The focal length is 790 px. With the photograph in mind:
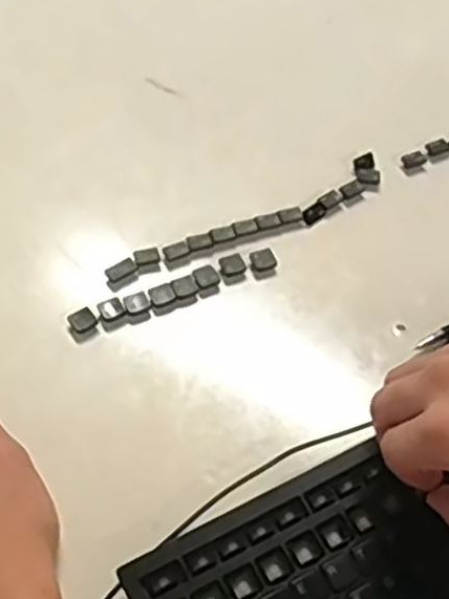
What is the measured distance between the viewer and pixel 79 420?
0.470 meters

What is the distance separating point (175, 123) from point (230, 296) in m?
0.176

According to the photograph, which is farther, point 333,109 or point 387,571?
point 333,109

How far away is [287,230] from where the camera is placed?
0.556 metres

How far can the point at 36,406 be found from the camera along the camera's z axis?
1.551 feet

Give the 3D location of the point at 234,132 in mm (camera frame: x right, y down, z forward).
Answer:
(8, -129, 630)

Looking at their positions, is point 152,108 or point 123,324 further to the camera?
point 152,108

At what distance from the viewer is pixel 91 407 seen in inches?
18.71

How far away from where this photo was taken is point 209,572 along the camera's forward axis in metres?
0.398

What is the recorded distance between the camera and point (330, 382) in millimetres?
495

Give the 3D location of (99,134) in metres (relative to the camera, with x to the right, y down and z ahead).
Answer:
(-0.095, -0.124, 0.617)

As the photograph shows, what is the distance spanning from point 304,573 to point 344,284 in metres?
0.209

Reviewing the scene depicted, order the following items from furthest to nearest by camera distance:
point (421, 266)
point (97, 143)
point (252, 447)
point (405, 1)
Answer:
1. point (405, 1)
2. point (97, 143)
3. point (421, 266)
4. point (252, 447)

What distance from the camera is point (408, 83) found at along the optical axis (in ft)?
2.203

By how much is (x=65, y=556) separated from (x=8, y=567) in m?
0.050

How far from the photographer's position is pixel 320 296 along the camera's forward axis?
53.1 cm

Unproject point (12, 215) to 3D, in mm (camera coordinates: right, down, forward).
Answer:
(-147, -57, 557)

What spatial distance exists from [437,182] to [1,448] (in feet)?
1.207

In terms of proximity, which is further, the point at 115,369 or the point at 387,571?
the point at 115,369

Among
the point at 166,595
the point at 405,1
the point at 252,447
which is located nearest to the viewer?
the point at 166,595

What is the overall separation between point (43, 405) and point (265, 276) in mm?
169

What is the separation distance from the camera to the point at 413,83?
67.4cm

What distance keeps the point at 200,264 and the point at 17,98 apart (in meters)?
0.214
